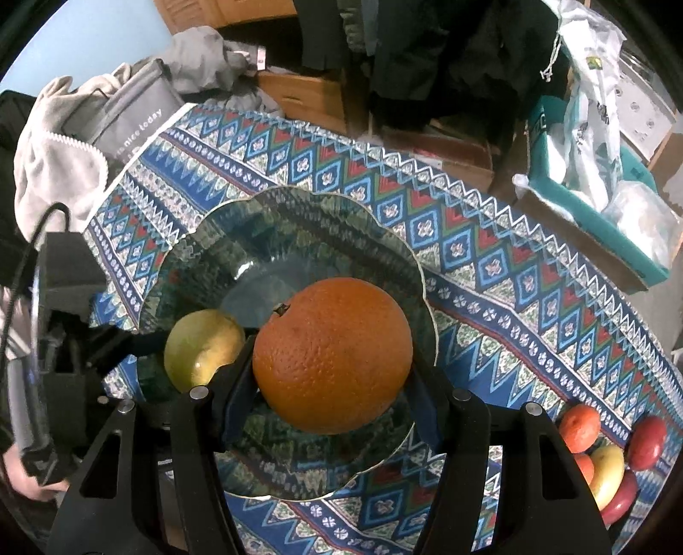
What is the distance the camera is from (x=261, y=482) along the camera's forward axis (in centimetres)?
16.3

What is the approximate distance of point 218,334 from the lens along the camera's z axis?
6.92 inches

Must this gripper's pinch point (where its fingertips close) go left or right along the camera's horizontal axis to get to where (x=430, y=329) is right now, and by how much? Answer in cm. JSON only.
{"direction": "right", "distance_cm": 6.0}

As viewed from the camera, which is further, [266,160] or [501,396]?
[266,160]

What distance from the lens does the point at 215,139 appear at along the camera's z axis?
1.005 ft

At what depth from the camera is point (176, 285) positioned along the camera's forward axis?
0.234 m

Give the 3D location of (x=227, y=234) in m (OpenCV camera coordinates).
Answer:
(-0.109, -0.044, 0.264)

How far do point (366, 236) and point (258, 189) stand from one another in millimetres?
137

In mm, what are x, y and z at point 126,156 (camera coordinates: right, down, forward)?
(-399, -236, 361)

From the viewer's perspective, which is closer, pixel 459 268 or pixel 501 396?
pixel 501 396

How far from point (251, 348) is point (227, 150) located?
0.967ft

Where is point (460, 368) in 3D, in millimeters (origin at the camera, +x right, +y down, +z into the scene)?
(96, 68, 168)

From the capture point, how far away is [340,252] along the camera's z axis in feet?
0.777

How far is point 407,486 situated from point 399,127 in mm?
721

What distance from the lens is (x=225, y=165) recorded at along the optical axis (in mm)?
295

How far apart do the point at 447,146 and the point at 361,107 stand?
11.03 inches

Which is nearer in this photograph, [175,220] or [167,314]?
[167,314]

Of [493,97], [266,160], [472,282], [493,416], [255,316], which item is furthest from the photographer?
[493,97]

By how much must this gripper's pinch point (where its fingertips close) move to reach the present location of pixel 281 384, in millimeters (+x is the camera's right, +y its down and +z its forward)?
(-17, -2, -52)

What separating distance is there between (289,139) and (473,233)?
0.731ft

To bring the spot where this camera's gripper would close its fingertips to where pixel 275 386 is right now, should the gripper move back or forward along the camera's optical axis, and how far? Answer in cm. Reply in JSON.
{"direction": "back", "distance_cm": 5.0}

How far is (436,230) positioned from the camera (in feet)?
0.710

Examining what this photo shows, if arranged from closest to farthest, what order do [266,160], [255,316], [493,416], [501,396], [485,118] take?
1. [493,416]
2. [501,396]
3. [255,316]
4. [266,160]
5. [485,118]

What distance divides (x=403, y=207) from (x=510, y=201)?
26.5 centimetres

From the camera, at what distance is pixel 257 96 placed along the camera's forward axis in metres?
0.676

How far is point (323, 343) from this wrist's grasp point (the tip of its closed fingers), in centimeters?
5.5

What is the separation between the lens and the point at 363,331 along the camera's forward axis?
7.9 centimetres
